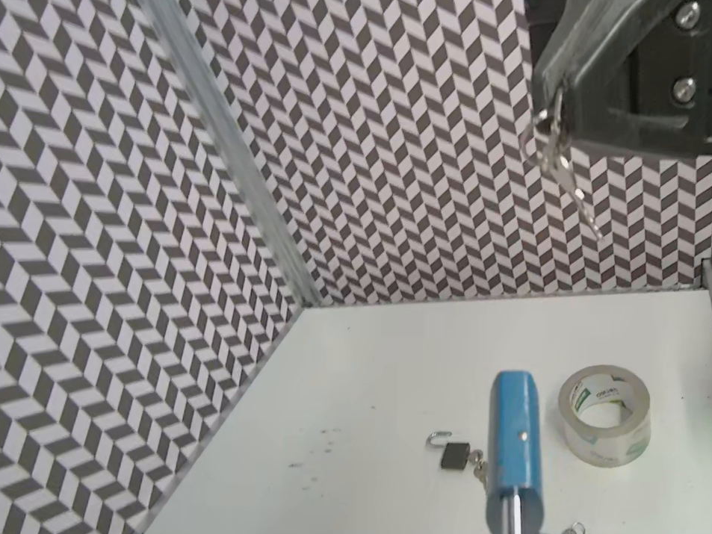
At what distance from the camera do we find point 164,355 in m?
0.798

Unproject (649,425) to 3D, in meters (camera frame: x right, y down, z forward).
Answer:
(0.313, 0.162, 0.478)

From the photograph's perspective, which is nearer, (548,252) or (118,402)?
(118,402)

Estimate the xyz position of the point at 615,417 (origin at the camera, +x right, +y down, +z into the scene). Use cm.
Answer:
(30.0, 16.7, 52.7)

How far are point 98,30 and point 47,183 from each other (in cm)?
20.2

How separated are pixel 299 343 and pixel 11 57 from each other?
1.584ft

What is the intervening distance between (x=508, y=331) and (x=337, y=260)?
37.9 cm

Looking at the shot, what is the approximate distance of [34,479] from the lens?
657 millimetres

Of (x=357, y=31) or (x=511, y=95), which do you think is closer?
(x=511, y=95)

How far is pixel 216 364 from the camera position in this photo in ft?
2.839

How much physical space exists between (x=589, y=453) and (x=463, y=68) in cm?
50.5

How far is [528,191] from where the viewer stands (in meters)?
0.755

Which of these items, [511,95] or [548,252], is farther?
[548,252]

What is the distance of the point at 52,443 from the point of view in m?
0.673

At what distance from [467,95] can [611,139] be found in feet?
2.057

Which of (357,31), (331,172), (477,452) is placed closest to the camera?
(477,452)

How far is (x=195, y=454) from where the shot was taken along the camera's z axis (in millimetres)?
812

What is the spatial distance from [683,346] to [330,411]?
49.2cm

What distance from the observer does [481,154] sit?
755 mm

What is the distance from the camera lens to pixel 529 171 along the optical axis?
73.7 cm

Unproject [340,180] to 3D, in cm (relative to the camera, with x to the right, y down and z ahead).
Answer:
(-1.4, -13.3, 88.8)

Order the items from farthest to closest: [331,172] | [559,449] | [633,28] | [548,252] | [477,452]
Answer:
[331,172] → [548,252] → [477,452] → [559,449] → [633,28]

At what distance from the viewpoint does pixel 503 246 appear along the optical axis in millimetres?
826
